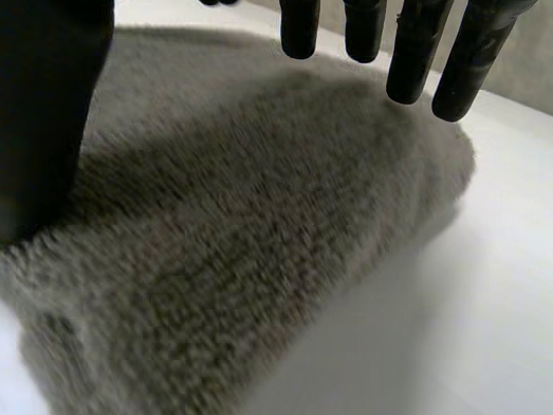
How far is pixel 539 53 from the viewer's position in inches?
21.14

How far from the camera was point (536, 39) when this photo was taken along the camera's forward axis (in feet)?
1.757

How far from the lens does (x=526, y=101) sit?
1.850 ft

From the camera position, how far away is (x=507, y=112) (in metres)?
0.520

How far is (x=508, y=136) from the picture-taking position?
0.443 meters

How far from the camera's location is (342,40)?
69.9 centimetres

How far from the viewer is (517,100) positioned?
57.0 cm

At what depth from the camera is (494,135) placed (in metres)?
0.438

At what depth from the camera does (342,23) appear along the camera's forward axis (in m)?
0.722
